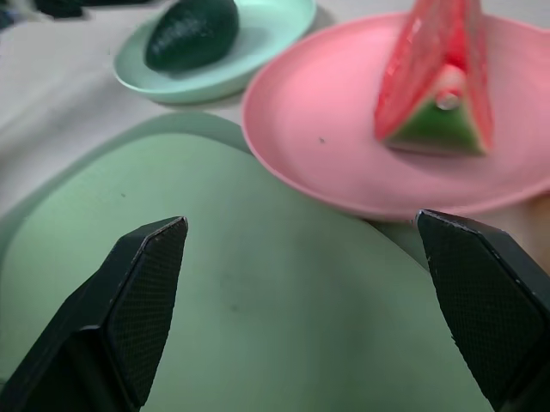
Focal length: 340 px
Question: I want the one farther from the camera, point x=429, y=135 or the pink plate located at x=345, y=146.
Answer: The more distant is the pink plate located at x=345, y=146.

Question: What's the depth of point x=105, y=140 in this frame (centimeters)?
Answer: Roughly 29.0 cm from the viewpoint.

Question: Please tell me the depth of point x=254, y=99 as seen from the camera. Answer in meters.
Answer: About 0.221 m.

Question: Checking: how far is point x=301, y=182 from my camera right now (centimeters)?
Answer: It's roughly 18.8 cm from the lens.

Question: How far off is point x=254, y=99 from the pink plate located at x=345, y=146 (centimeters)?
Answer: About 6.6 cm.

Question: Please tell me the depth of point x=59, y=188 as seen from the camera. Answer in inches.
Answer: The depth is 10.3 in.

